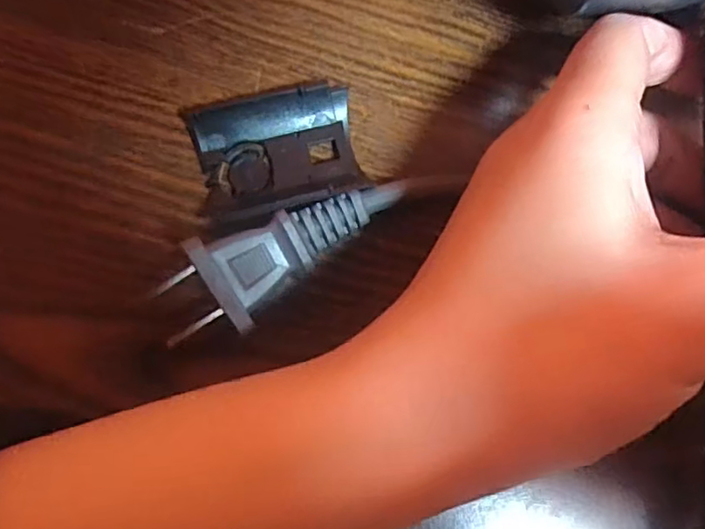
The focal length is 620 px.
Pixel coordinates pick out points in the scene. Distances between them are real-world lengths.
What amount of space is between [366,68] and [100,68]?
7.2 cm

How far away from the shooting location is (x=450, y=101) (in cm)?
17.6

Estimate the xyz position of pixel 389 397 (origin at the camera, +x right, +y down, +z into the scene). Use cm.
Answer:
(0.7, 2.4, 11.1)

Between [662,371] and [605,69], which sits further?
[605,69]

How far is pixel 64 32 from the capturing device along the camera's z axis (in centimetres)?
16.9

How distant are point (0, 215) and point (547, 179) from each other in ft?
0.45

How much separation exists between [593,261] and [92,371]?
126 millimetres

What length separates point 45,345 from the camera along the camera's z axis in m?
0.16

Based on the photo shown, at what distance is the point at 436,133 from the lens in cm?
17.5

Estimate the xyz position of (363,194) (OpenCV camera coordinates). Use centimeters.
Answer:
(0.3, -1.8, 16.1)

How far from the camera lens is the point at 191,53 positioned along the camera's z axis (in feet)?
0.56

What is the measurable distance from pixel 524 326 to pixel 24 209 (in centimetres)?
13.1

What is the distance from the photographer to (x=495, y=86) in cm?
17.6

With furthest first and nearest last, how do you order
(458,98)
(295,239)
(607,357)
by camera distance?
1. (458,98)
2. (295,239)
3. (607,357)

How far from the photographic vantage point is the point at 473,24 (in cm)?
17.8

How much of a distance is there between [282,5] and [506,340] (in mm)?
118

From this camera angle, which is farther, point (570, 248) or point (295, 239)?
point (295, 239)

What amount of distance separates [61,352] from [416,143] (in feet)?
0.36

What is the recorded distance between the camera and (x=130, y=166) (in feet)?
0.55

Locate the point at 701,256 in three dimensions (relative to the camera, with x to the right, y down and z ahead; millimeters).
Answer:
(62, -1, 107)

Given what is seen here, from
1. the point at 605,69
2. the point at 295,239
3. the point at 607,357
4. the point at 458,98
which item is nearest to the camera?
the point at 607,357

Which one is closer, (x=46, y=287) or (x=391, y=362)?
(x=391, y=362)

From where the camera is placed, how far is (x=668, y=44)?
147 mm
